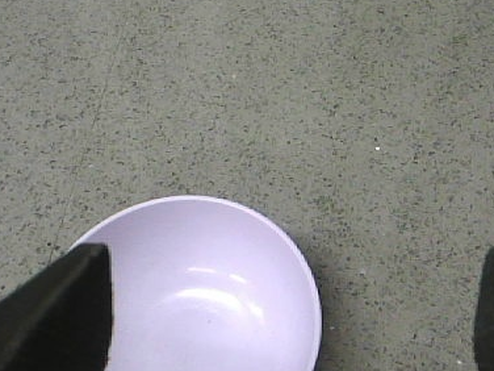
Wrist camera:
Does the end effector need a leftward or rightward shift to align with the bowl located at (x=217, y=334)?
Left, no doubt.
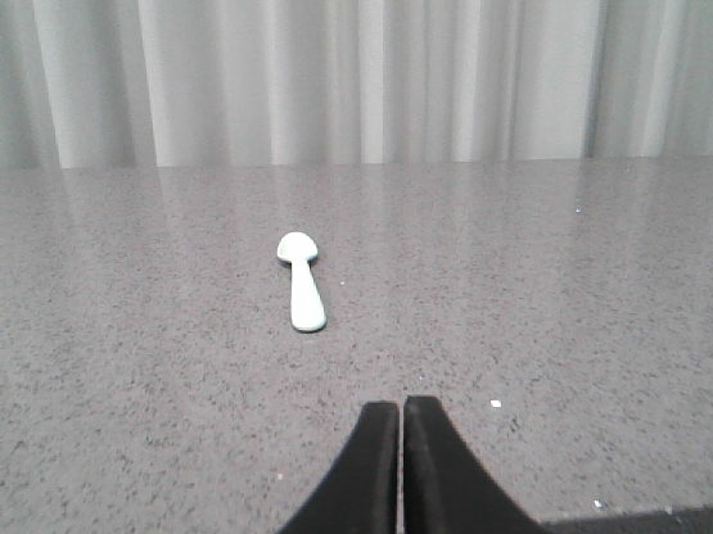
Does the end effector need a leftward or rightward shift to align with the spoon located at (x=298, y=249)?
Left, no doubt.
